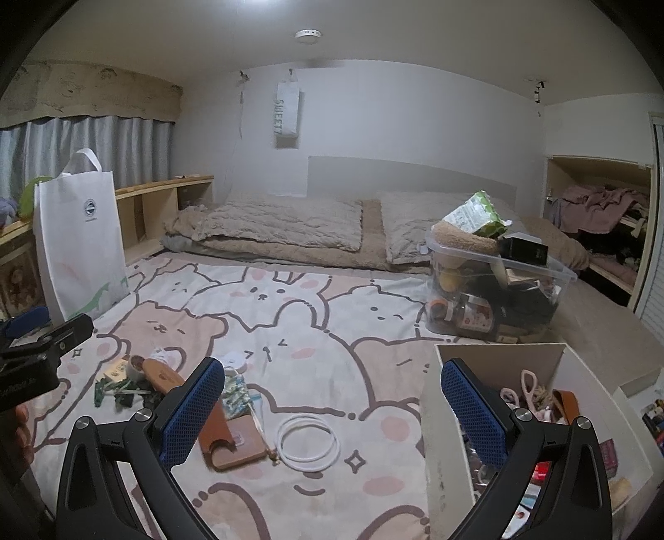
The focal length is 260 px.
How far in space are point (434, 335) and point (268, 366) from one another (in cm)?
36.3

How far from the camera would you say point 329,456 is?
0.904ft

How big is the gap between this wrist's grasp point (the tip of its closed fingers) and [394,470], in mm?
242

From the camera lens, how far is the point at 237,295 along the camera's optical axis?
2.212 ft

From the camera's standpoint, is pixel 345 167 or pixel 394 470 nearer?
pixel 394 470

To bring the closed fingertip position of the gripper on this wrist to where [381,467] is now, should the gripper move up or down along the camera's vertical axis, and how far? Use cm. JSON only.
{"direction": "down", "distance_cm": 19.1}

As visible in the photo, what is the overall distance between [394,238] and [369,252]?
11.8cm

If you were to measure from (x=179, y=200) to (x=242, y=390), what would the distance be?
1.379 meters

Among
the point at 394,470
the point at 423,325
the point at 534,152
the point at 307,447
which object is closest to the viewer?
the point at 394,470

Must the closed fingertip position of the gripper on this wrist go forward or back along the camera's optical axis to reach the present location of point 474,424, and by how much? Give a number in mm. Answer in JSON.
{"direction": "back", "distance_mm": 54}

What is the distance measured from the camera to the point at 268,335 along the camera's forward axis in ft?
1.718

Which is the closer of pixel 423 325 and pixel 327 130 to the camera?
pixel 423 325

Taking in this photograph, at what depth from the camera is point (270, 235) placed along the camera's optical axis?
920 millimetres

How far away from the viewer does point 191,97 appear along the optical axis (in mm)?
1045

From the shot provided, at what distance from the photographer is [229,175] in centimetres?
125.1

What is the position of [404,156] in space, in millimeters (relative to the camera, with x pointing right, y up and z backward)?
(347, 647, -1131)

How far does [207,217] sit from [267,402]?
841 millimetres

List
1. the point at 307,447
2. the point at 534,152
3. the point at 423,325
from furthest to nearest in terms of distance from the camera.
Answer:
the point at 534,152, the point at 423,325, the point at 307,447

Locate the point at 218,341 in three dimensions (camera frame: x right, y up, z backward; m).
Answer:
(-0.243, -0.117, -0.492)

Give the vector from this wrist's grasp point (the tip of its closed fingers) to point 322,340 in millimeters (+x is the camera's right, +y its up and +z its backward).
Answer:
(-25, -75, -385)

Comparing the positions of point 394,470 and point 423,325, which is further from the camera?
point 423,325

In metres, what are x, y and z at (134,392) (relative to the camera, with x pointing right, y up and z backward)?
(-0.335, -0.178, -0.304)

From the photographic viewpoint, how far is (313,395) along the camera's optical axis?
37.7cm

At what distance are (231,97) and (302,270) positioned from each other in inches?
43.93

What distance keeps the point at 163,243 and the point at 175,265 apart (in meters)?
0.261

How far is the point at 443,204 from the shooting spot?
99.5 centimetres

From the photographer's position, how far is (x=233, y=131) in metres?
1.138
